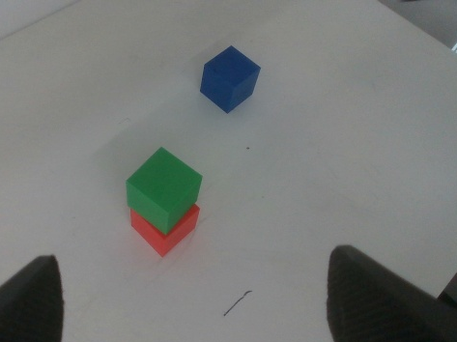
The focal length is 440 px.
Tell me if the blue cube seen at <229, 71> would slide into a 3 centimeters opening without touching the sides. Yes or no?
no
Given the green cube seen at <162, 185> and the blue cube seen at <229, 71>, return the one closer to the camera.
the green cube
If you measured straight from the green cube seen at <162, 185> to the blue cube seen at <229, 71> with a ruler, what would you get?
231 millimeters
